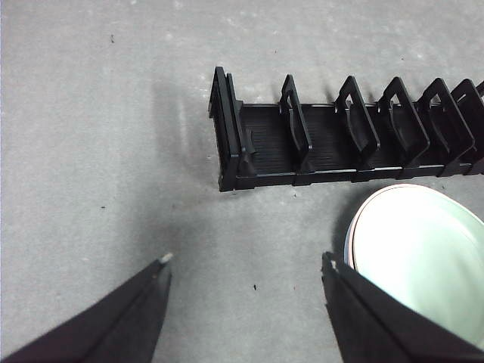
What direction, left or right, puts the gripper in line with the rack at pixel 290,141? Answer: right
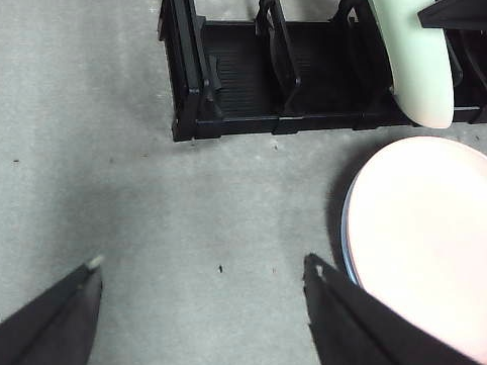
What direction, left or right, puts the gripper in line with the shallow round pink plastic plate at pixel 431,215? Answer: right
